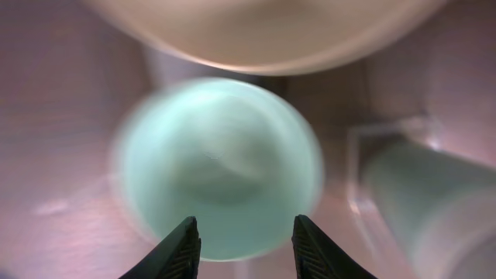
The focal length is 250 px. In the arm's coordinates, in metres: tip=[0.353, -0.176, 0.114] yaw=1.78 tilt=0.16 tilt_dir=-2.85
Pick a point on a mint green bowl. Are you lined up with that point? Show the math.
Mint green bowl: pixel (218, 159)
Going straight down, the gripper lands at: (249, 137)
Offset right in the image ≈ -0.028 m
Offset up in the image ≈ -0.020 m
Image right, in the arm's axes = (cos(yaw), sin(yaw)) = (cos(1.78), sin(1.78)) = (-0.208, 0.978)
Image up, in the arm's axes = (-sin(yaw), cos(yaw)) = (-0.978, -0.208)
Move = offset right × image right + offset up × image up = -0.028 × (-0.208, 0.978) + (-0.020) × (-0.978, -0.208) = (0.025, -0.023) m
Goal = tip + move = (0.353, -0.176) + (0.025, -0.023) = (0.378, -0.199) m
Distance to move = √(0.025² + (-0.023)²) = 0.034 m
Lined up (within 0.02 m)? 0.034 ≥ 0.02, so no
